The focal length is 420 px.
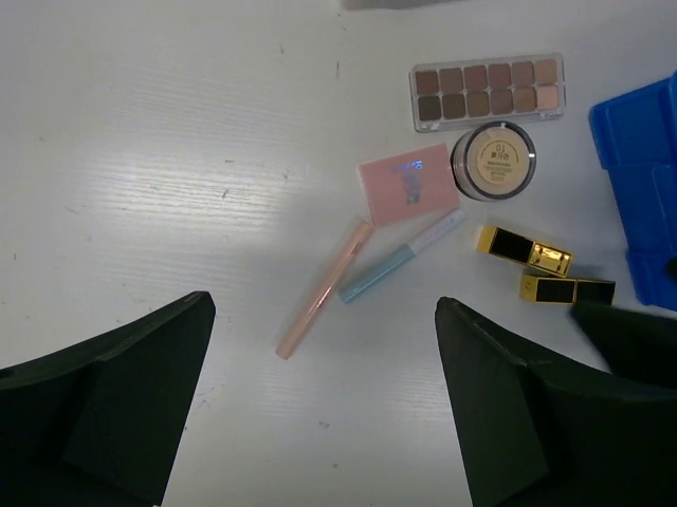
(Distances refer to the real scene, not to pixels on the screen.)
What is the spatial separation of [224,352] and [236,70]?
0.23 m

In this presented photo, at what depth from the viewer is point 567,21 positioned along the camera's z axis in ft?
1.14

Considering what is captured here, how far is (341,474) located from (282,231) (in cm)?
21.9

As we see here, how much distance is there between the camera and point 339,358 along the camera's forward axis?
0.35 metres

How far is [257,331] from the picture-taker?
34.2 cm

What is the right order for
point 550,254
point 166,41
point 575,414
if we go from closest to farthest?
point 575,414 < point 166,41 < point 550,254

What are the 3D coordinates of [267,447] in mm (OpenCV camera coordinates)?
(-61, 162, 353)

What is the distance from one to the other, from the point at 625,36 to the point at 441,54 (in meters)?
0.17

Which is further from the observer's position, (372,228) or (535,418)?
(372,228)

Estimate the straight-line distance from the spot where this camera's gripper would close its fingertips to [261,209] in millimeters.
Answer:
199

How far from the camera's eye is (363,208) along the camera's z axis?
13.47 inches

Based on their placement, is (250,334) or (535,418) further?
(250,334)

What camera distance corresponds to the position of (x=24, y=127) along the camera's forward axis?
307mm

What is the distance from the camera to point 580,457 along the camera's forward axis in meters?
0.06

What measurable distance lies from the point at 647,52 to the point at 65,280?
0.52 metres

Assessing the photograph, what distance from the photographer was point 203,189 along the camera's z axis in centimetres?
32.6

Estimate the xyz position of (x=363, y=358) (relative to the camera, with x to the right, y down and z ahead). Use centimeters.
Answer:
(2.1, 8.6, 35.5)

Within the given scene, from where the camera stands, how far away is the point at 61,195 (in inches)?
12.38

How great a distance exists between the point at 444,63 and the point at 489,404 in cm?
31.0

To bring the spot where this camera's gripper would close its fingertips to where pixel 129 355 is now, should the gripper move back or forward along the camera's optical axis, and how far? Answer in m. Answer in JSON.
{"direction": "back", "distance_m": 0.057}

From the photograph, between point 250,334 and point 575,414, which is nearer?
point 575,414

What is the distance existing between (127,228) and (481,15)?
13.12 inches

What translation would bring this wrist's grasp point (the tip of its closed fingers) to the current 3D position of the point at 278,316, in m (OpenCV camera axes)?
(-0.043, 0.032, 0.193)

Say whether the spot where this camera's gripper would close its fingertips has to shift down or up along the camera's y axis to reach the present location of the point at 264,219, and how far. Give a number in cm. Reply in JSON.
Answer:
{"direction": "up", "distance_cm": 4.7}

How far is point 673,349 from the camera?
0.17m

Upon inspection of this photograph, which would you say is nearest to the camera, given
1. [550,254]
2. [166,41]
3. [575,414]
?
[575,414]

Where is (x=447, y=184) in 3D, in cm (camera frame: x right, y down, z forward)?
(8.9, -6.0, 33.9)
